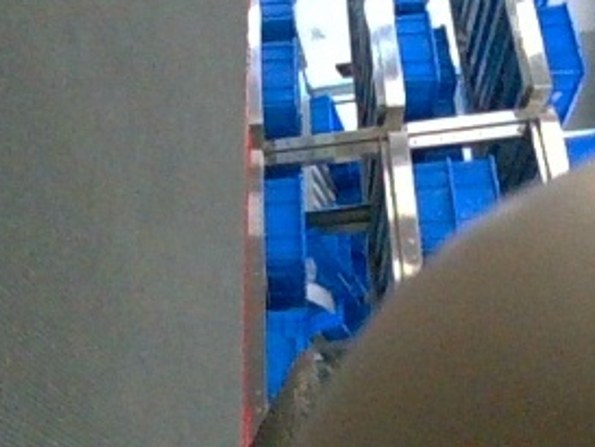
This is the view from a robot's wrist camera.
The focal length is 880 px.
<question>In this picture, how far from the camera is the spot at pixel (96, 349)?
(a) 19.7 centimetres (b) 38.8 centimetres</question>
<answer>(b) 38.8 centimetres</answer>
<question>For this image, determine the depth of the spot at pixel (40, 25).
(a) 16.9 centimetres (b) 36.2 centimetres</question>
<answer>(b) 36.2 centimetres</answer>
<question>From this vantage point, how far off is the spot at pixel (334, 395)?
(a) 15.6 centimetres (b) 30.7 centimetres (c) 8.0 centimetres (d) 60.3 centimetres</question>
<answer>(c) 8.0 centimetres</answer>
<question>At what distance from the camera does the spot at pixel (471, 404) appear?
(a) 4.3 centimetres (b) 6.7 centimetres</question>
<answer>(b) 6.7 centimetres</answer>
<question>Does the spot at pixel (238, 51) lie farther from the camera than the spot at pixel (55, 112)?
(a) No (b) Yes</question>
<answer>(b) Yes</answer>
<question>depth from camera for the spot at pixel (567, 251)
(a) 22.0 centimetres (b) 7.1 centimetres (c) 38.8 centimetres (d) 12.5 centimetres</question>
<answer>(b) 7.1 centimetres</answer>
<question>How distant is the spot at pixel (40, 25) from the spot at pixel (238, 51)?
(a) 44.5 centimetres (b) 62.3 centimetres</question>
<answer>(a) 44.5 centimetres</answer>
